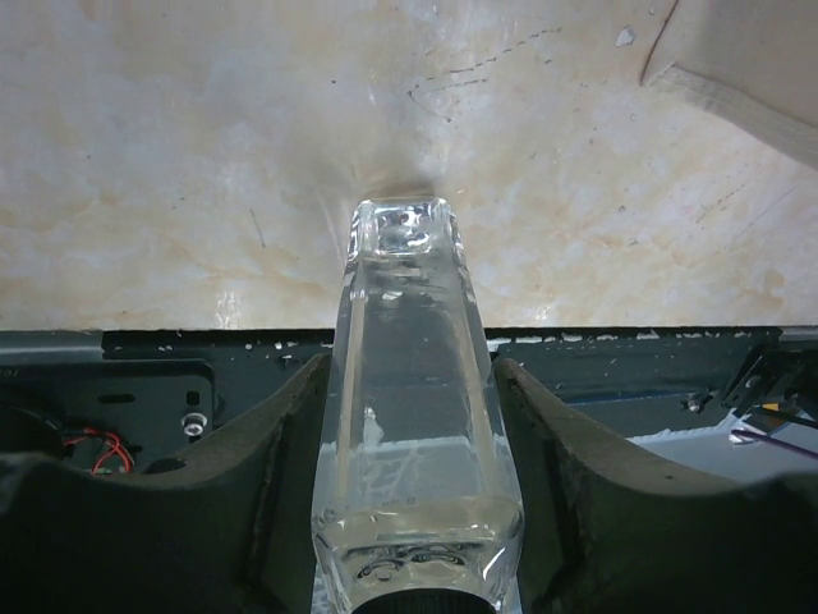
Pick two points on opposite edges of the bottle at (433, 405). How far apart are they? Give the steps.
True size ≈ 4.3 cm
Edge pixels: (326, 406), (498, 405)
Size in pixels = √((498 − 326)² + (406 − 405)²) = 172 px
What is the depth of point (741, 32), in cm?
20.8
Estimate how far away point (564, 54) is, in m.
0.212
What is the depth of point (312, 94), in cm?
19.4
